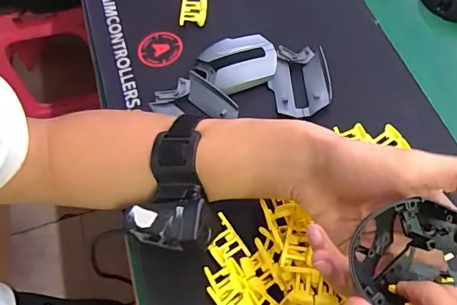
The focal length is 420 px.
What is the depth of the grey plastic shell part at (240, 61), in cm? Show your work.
Opposite edges: (194, 65), (276, 65)
True span ≈ 8.4 cm
Span in the image = 276 − 194 = 82 px
Distance from the camera = focal length × true span / span in the image = 420 × 8.4 / 82 = 43.0 cm
